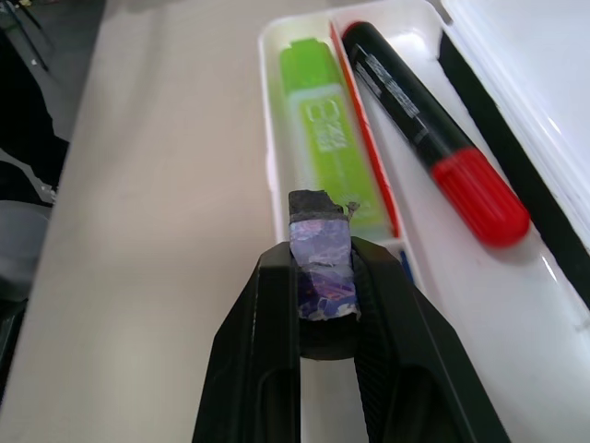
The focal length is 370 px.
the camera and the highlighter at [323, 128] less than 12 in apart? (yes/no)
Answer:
Yes.
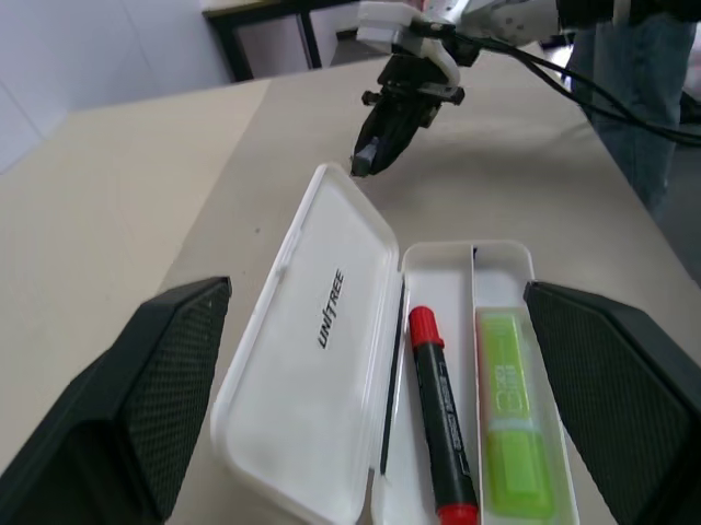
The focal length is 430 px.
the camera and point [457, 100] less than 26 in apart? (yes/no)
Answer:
Yes.
